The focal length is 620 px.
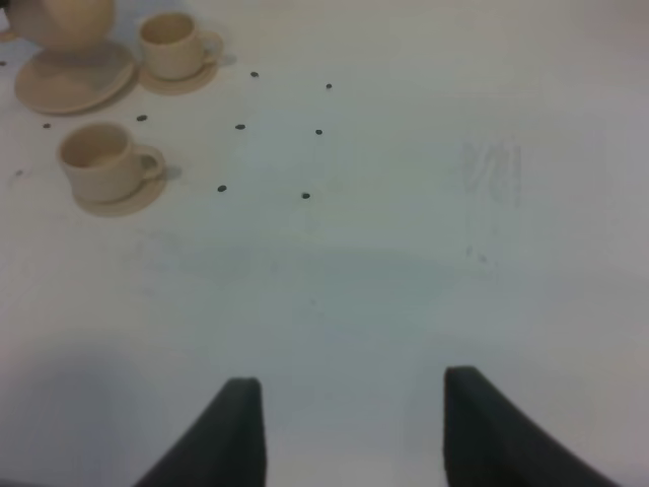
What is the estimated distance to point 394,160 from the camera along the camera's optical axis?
485mm

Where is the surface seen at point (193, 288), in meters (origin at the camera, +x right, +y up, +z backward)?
(-0.089, -0.030, -0.413)

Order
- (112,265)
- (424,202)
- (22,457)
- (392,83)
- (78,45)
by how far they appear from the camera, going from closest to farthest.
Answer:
(22,457), (112,265), (424,202), (78,45), (392,83)

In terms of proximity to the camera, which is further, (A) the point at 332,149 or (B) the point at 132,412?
(A) the point at 332,149

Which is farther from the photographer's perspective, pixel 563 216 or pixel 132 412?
pixel 563 216

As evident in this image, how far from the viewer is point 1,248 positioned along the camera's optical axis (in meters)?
0.44

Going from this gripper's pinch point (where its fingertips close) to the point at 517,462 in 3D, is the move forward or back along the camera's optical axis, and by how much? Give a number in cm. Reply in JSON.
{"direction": "back", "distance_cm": 3.8}

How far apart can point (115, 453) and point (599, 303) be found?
308 mm

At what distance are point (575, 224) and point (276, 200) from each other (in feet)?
0.71

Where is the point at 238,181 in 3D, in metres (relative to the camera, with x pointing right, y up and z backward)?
(-0.067, 0.048, -0.473)

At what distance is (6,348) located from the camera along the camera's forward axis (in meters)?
0.39

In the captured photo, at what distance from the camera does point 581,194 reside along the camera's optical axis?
46.1 centimetres

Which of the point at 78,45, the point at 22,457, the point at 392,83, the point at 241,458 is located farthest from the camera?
the point at 392,83

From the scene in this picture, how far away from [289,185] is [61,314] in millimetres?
182

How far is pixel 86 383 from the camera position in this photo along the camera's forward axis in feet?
1.22

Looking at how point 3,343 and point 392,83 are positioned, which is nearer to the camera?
point 3,343

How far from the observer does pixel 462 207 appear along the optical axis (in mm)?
454

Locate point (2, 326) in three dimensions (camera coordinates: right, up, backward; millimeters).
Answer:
(-206, -52, -397)

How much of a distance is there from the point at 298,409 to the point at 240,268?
110mm

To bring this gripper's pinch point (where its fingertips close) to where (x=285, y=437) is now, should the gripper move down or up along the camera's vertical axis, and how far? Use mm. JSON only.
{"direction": "down", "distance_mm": 79}

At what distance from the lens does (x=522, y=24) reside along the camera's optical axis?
0.60 metres

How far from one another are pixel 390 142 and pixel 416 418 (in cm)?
23.1

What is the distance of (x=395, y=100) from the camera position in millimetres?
530

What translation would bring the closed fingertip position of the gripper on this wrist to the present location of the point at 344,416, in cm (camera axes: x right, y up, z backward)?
(0.8, -6.9, -23.7)

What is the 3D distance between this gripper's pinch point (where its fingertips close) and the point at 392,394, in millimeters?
254

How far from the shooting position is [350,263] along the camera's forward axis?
1.391ft

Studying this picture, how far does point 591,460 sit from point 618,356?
7.0 centimetres
